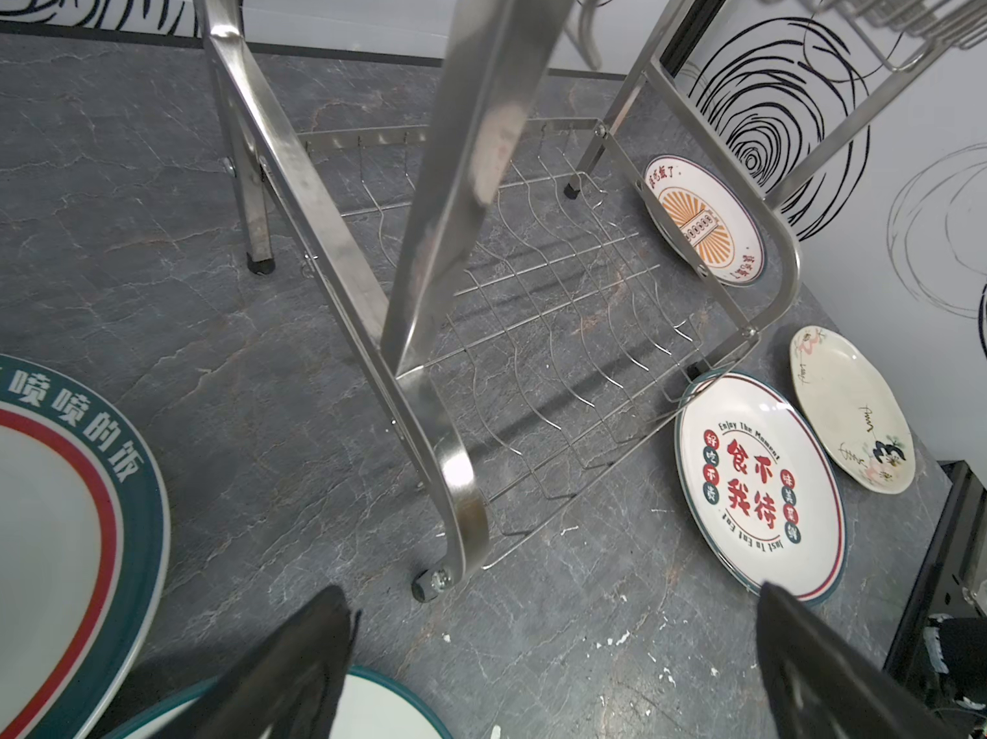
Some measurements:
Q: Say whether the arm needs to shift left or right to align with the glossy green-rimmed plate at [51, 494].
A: Left, I think.
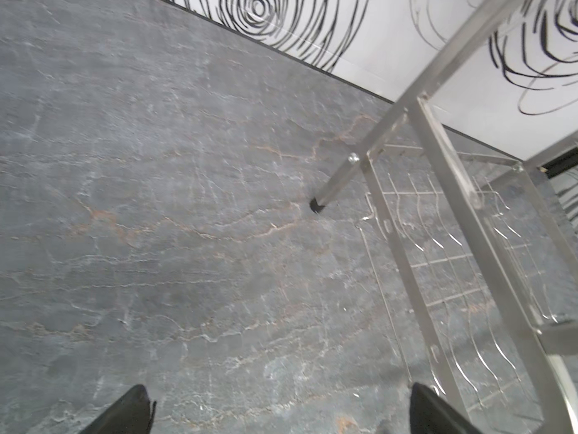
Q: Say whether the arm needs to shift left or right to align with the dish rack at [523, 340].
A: Right, I think.
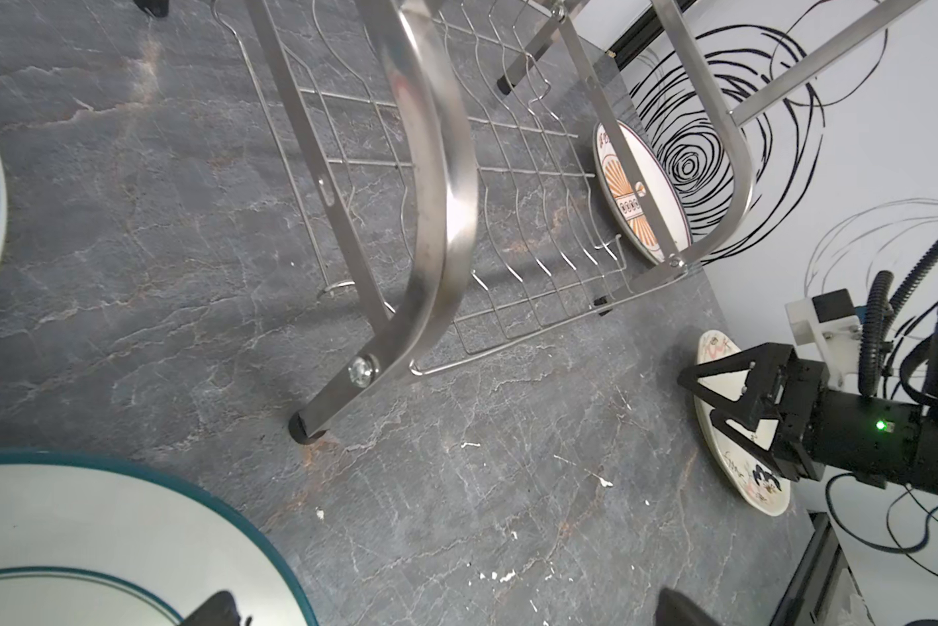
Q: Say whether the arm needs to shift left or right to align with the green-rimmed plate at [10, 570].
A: Left, I think.
